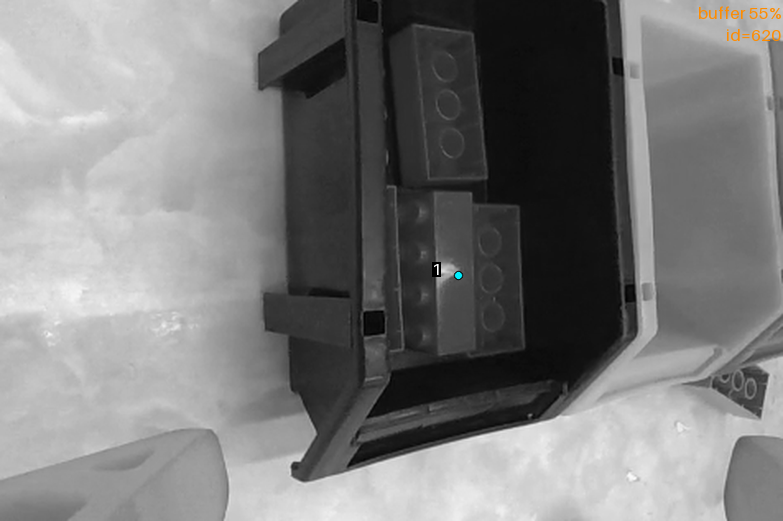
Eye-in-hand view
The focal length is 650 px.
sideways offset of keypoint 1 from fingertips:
Left 0.7 centimetres
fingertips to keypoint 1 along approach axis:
15.1 centimetres
